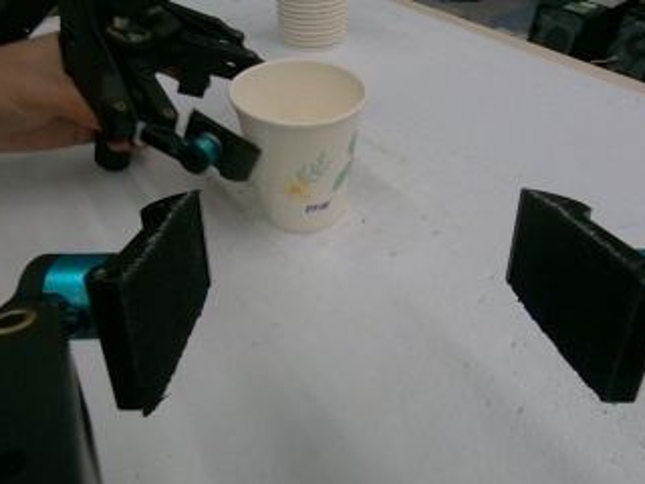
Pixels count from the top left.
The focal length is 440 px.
If I'm looking through this camera, how far away is the spot at (95, 23)?
Roughly 222 mm.
If I'm looking through this camera, how far away is the spot at (337, 313)?
Roughly 227 mm.
If I'm looking through this camera, how far away is the spot at (458, 295)?
Roughly 234 mm.
If I'm looking through this camera, how far away is the spot at (373, 134)?
Roughly 343 mm.
If I'm looking through this camera, how far away is the spot at (194, 450)?
Roughly 181 mm.
If I'm looking through this camera, how far away is the spot at (563, 291)?
Roughly 85 mm.
